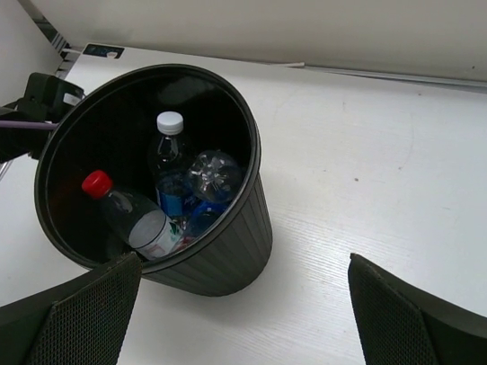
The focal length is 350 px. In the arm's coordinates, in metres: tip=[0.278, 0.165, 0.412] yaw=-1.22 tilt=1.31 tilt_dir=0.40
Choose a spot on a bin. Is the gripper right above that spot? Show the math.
Bin: pixel (107, 134)
Spot straight below the gripper: (309, 343)
Offset right in the picture ≈ -0.219 m
Offset up in the picture ≈ 0.227 m
Picture right, in the arm's axes = (cos(yaw), sin(yaw)) = (cos(-1.22), sin(-1.22)) = (0.344, -0.939)
Picture up, in the arm's axes = (-sin(yaw), cos(yaw)) = (0.939, 0.344)
Move = offset right · picture right + offset up · picture up = -0.219 · (0.344, -0.939) + 0.227 · (0.939, 0.344) = (0.138, 0.284) m
Goal = tip + move = (0.278, 0.165) + (0.138, 0.284) = (0.416, 0.449) m
Distance to move = √(0.138² + 0.284²) = 0.316 m
Lined up (within 0.02 m)? 0.316 ≥ 0.02, so no
